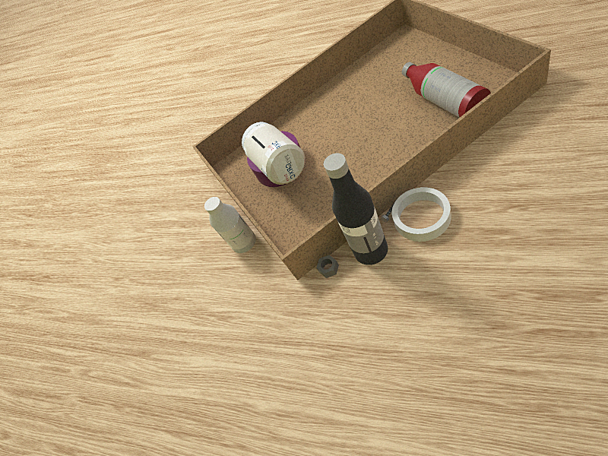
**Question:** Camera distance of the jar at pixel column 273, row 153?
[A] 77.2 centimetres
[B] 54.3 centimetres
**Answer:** A

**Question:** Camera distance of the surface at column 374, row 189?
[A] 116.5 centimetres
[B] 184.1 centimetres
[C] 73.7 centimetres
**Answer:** C

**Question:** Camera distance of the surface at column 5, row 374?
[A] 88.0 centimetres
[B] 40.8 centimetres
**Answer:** A

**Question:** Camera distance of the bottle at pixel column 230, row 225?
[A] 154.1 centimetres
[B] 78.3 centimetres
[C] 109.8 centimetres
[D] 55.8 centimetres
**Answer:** B

